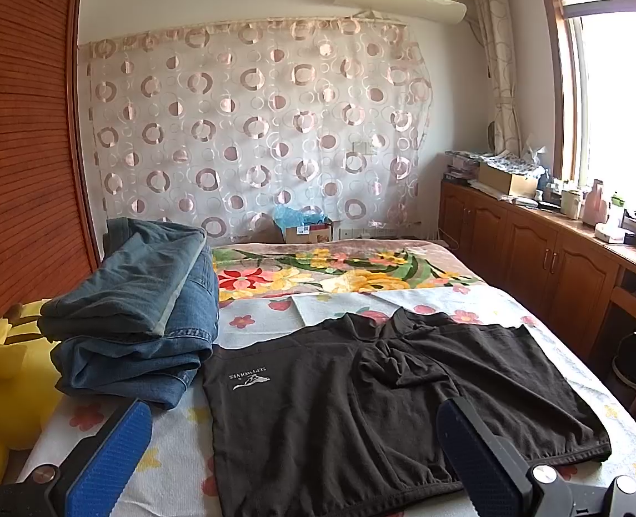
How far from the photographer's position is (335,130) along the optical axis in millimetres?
2050

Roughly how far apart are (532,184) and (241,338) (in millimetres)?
1925

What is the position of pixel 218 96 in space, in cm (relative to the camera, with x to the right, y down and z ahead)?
(-57.0, -99.2, 184.7)

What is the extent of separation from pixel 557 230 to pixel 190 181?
203.2cm

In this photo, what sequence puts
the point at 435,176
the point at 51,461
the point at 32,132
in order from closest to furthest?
the point at 51,461 < the point at 32,132 < the point at 435,176

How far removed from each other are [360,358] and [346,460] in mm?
139

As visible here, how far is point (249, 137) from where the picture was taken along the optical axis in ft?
6.472

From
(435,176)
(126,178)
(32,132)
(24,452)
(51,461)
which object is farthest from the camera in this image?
(435,176)

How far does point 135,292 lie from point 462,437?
0.927 ft

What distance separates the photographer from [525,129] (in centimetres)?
184.9

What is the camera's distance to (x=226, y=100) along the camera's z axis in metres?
1.866

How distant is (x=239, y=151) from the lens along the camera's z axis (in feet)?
6.542

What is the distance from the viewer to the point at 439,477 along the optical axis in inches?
8.74

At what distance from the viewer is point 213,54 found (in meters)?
1.743

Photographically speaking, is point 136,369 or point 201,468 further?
point 136,369

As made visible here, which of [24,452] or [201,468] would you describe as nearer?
[201,468]

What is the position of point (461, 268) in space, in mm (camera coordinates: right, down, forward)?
(624, 28, 1401)

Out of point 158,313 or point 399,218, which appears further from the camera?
point 399,218

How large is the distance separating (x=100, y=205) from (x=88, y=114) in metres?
0.625

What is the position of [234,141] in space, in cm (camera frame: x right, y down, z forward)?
(-49.3, -72.4, 196.4)

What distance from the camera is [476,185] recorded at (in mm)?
1942

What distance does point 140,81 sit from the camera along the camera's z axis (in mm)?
1702

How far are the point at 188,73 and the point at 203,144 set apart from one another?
47.2 cm
